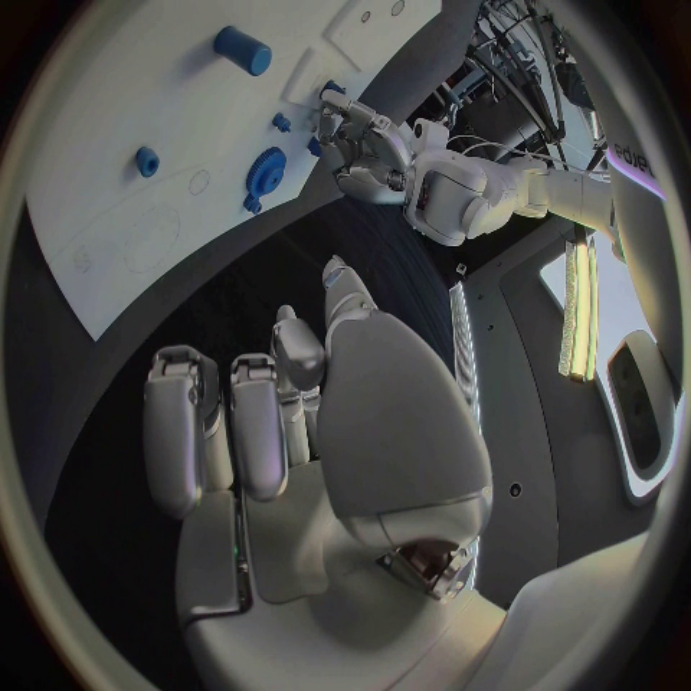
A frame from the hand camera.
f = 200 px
Q: How do the spot at (511, 339) and the spot at (215, 210) compare, which is closer to the camera?
A: The spot at (215, 210) is in front.
Q: Which has more distance from the camera: the spot at (282, 195) or the spot at (504, 275)?
A: The spot at (504, 275) is further away.
Q: Say the depth of the spot at (482, 268). (Unit: centimeters)
A: 240 cm from the camera.
Q: How much distance separates the camera from the spot at (434, 291) (centimeters)?
A: It's about 218 cm away.
Q: how far away is the spot at (494, 242) from the camera in this shot
(Unit: centimeters)
A: It's roughly 222 cm from the lens.
Q: What's the as-the-crow-flies distance from the spot at (482, 268) to the spot at (282, 195) (centimeters)?
A: Somewhere around 318 cm.
